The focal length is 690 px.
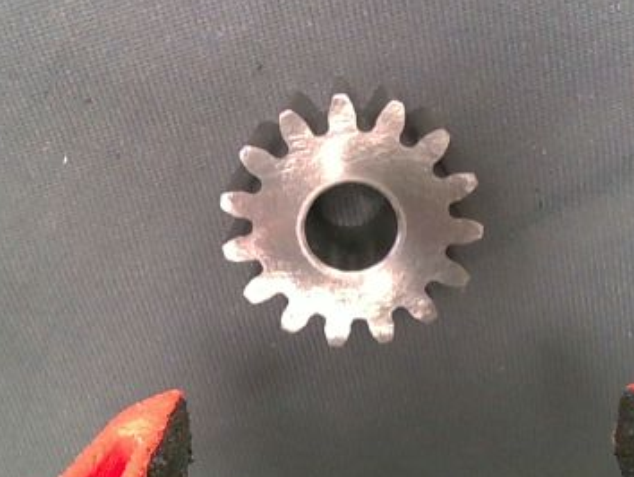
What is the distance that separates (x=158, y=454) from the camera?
0.085 meters

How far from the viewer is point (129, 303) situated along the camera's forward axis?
14.2 centimetres

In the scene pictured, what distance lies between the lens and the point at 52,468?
0.505 ft

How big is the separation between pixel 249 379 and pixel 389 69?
0.070 m

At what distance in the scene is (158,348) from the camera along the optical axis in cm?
14.5

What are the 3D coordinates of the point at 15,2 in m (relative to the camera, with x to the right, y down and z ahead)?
(-0.053, -0.042, 0.124)

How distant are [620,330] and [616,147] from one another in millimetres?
39

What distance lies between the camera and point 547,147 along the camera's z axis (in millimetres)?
131

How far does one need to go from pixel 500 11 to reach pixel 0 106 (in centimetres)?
9.3

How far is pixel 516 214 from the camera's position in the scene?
135 mm

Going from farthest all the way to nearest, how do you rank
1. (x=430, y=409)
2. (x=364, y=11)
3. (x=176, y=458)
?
(x=430, y=409) → (x=364, y=11) → (x=176, y=458)

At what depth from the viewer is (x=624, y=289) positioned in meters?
0.139

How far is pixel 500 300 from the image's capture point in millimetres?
140

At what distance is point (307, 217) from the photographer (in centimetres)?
11.3

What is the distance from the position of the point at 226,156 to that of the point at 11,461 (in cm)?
8.5

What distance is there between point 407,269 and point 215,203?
0.043 meters

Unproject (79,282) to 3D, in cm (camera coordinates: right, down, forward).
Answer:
(-4.8, 0.9, 14.1)

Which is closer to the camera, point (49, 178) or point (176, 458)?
point (176, 458)

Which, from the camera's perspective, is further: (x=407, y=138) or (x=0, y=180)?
(x=0, y=180)

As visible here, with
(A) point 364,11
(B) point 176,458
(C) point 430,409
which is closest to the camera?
(B) point 176,458

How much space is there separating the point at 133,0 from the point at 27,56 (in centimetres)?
2.2

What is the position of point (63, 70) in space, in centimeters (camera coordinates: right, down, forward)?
(-4.6, -3.1, 12.8)

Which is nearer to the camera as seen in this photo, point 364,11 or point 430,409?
point 364,11
